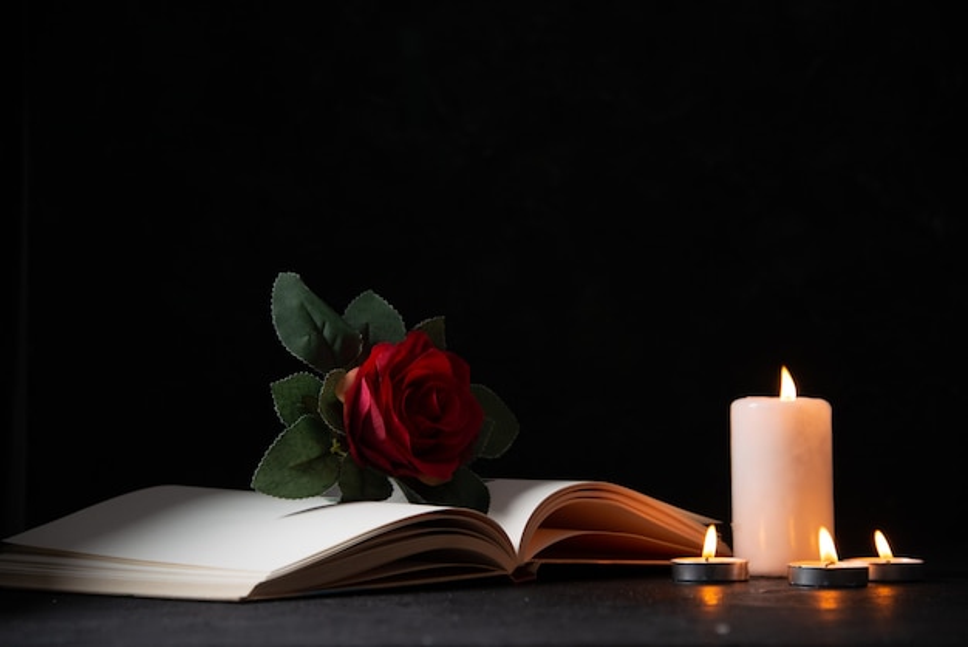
Query: Please work out how wide the green leaf near [311, 325] is. Answer in mm.
Result: 31 mm
Query: Edge to edge, how wide is the red rose, in mm?
Result: 76 mm
Query: Roughly how far is the green leaf near [311, 325] from the red rose near [412, 410] in the actual scene, in mm?
Result: 74 mm
Query: Estimate how far from the lens the red rose is. Answer in mm.
Result: 1161 mm
